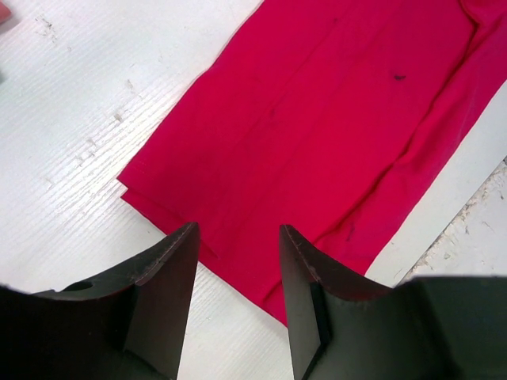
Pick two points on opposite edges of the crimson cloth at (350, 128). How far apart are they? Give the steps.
Real size ≈ 26.1 cm
Opposite edges: (234, 35), (426, 189)
Apparent size = √((426 − 234)² + (189 − 35)²) = 246 px
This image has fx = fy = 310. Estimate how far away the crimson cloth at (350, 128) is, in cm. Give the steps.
Distance from the camera = focal length × real size / apparent size = 310 × 26.1 / 246 = 32.9 cm
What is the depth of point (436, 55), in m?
0.337
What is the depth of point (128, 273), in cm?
8.5
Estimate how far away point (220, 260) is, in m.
0.293
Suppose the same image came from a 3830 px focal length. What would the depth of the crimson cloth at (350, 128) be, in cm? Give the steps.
Distance from the camera = focal length × real size / apparent size = 3830 × 26.1 / 246 = 406.4 cm
